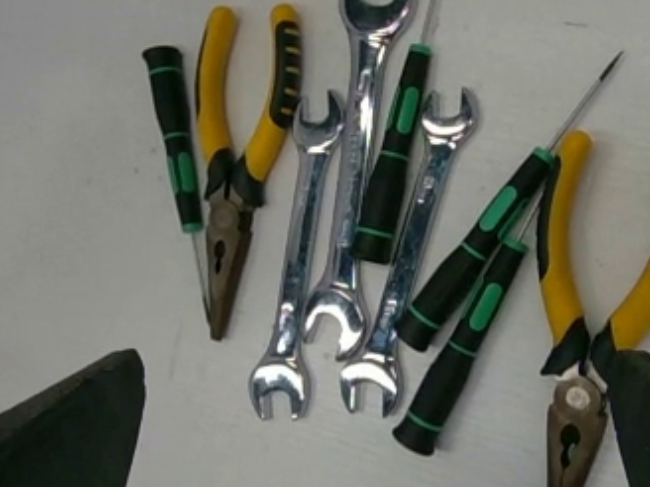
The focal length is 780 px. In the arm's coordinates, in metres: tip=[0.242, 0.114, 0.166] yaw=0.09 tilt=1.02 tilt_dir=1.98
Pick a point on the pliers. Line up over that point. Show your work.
Pliers: at (581, 357)
Where the gripper would land: (584, 346)
Gap right in the picture ~ -0.001 m
Gap up in the picture ~ -0.004 m
Picture right, in the arm's axes = (cos(yaw), sin(yaw)) = (cos(0.09), sin(0.09)) = (0.996, 0.090)
Picture up, in the arm's axes = (-sin(yaw), cos(yaw)) = (-0.090, 0.996)
Move = gap right * picture right + gap up * picture up = -0.001 * (0.996, 0.090) + (-0.004) * (-0.090, 0.996) = (-0.001, -0.004) m
Goal = tip + move = (0.242, 0.114) + (-0.001, -0.004) = (0.241, 0.110) m
Distance to move = sqrt((-0.001)**2 + (-0.004)**2) = 0.004 m
Lined up before moving (within 0.02 m)? 0.004 < 0.02, so yes
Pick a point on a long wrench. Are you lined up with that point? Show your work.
Long wrench: at (375, 24)
Where the gripper would land: (584, 346)
Gap right in the picture ~ -0.089 m
Gap up in the picture ~ 0.147 m
Picture right, in the arm's axes = (cos(yaw), sin(yaw)) = (cos(0.09), sin(0.09)) = (0.996, 0.090)
Picture up, in the arm's axes = (-sin(yaw), cos(yaw)) = (-0.090, 0.996)
Move = gap right * picture right + gap up * picture up = -0.089 * (0.996, 0.090) + 0.147 * (-0.090, 0.996) = (-0.102, 0.138) m
Goal = tip + move = (0.242, 0.114) + (-0.102, 0.138) = (0.140, 0.252) m
Distance to move = sqrt((-0.102)**2 + 0.138**2) = 0.172 m
Lined up (within 0.02 m)? 0.172 >= 0.02, so no
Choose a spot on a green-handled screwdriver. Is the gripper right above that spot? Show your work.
Green-handled screwdriver: at (163, 60)
Where the gripper would land: (584, 346)
Gap right in the picture ~ -0.209 m
Gap up in the picture ~ 0.148 m
Picture right, in the arm's axes = (cos(yaw), sin(yaw)) = (cos(0.09), sin(0.09)) = (0.996, 0.090)
Picture up, in the arm's axes = (-sin(yaw), cos(yaw)) = (-0.090, 0.996)
Move = gap right * picture right + gap up * picture up = -0.209 * (0.996, 0.090) + 0.148 * (-0.090, 0.996) = (-0.221, 0.129) m
Goal = tip + move = (0.242, 0.114) + (-0.221, 0.129) = (0.021, 0.243) m
Distance to move = sqrt((-0.221)**2 + 0.129**2) = 0.256 m
Lined up (within 0.02 m)? 0.256 >= 0.02, so no
